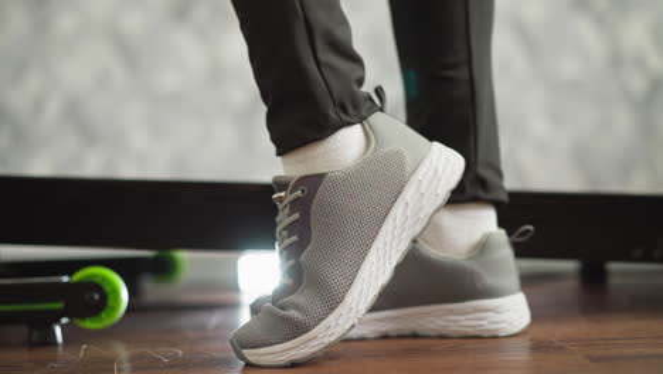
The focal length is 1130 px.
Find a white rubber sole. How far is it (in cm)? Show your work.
Pixel: (376, 261)
Endpoints: (279, 366), (461, 156)
Size in the image = √((461 - 279)² + (366 - 156)²) = 278 px
Real size ≈ 25.4 cm
Depth = focal length · real size / size in the image = 1130 · 25.4 / 278 = 103.2 cm
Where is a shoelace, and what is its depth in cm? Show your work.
Pixel: (282, 230)
Endpoints: (285, 284), (286, 194)
Size in the image = √((286 - 285)² + (284 - 194)²) = 90 px
Real size ≈ 8.3 cm
Depth = focal length · real size / size in the image = 1130 · 8.3 / 90 = 104.2 cm
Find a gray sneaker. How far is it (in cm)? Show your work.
Pixel: (446, 295)
Endpoints: (251, 312), (517, 284)
Size in the image = √((517 - 251)² + (312 - 284)²) = 267 px
Real size ≈ 27.4 cm
Depth = focal length · real size / size in the image = 1130 · 27.4 / 267 = 116.0 cm
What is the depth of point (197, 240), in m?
1.459
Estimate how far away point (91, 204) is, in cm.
144.7
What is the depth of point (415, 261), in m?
1.155
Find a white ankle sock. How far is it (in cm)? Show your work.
Pixel: (326, 153)
Endpoints: (284, 169), (364, 139)
Size in the image = √((364 - 284)² + (169 - 139)²) = 85 px
Real size ≈ 7.9 cm
Depth = focal length · real size / size in the image = 1130 · 7.9 / 85 = 105.0 cm
